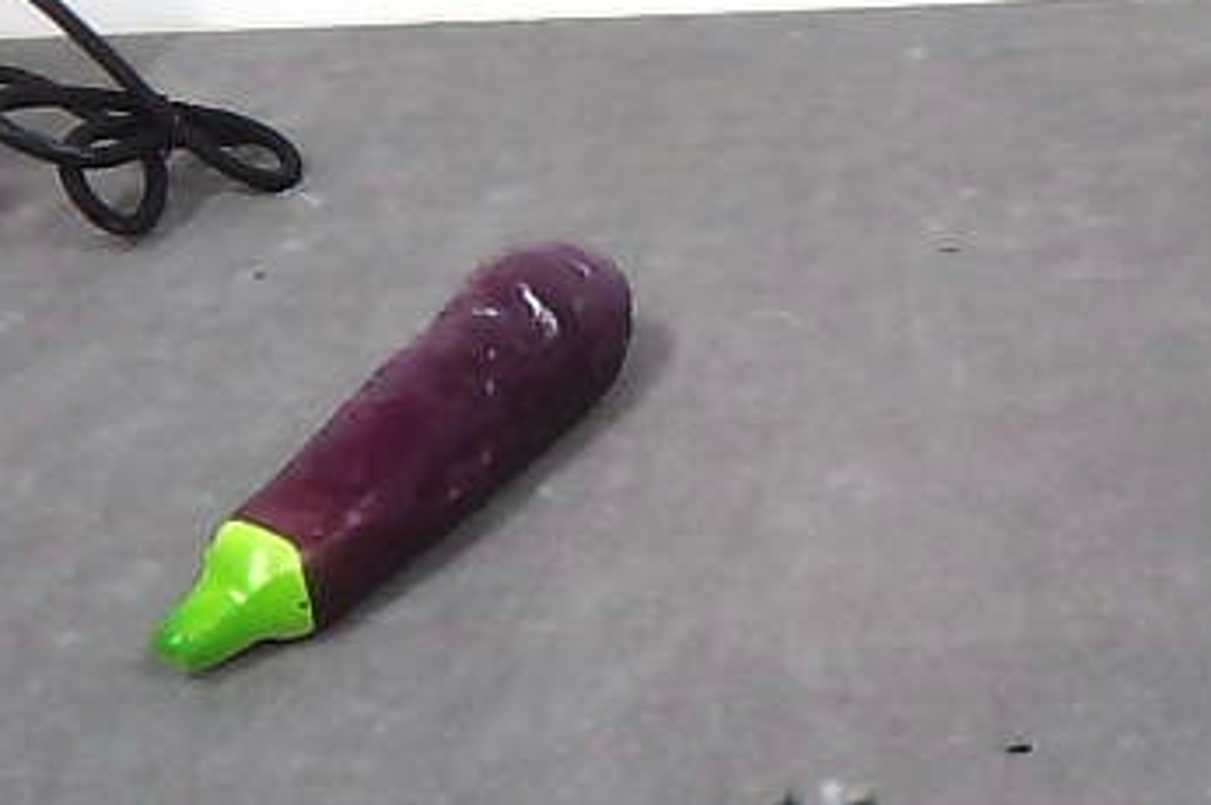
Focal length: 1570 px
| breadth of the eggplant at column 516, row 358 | 3.7 cm. |
